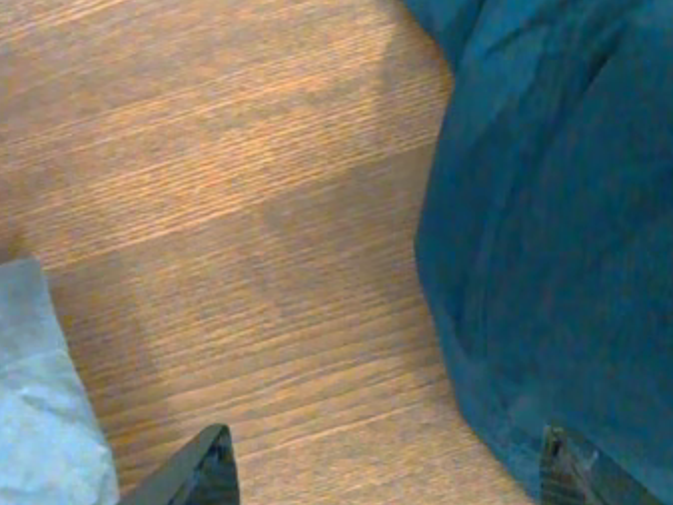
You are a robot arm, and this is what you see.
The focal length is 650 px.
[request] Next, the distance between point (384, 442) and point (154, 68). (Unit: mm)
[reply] 201 millimeters
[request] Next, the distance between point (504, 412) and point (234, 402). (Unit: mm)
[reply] 112 millimeters
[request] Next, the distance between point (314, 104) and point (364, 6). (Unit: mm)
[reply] 54 millimeters
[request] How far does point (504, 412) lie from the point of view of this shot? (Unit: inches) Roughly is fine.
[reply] 10 inches
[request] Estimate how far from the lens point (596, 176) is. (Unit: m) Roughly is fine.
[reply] 0.25 meters
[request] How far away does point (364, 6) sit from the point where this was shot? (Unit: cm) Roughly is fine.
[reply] 30 centimeters
